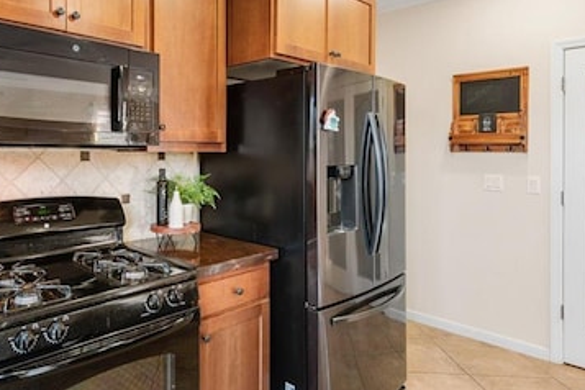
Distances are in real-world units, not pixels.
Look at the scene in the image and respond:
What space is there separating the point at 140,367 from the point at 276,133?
1171 mm

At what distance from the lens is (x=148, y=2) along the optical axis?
73.3 inches

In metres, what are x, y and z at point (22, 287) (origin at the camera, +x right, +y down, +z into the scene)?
(-0.89, 0.31, 1.37)

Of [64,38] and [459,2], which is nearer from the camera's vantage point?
[64,38]

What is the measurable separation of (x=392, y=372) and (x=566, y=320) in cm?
139

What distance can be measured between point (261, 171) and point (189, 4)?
88 cm

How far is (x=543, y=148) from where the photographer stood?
10.9ft

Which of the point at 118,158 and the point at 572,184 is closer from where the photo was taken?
the point at 118,158

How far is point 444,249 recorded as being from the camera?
3812 millimetres

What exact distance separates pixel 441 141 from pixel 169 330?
2801mm

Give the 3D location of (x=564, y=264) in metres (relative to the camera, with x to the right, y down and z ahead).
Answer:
(1.72, 0.43, 3.34)

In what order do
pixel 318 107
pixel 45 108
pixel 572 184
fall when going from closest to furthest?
pixel 45 108 < pixel 318 107 < pixel 572 184

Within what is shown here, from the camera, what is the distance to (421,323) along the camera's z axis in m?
4.00

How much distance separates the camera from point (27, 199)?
1.78 meters

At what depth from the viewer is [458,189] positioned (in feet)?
12.1

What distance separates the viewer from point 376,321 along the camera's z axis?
8.25ft

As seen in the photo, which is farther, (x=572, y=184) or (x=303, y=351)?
(x=572, y=184)

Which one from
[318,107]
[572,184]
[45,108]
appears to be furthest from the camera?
[572,184]

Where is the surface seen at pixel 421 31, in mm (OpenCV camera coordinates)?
(997, -1316, 3741)

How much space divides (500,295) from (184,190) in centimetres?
256

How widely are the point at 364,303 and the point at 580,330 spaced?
176 centimetres

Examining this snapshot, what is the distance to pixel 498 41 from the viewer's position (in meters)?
3.43

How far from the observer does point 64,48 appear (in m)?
1.48
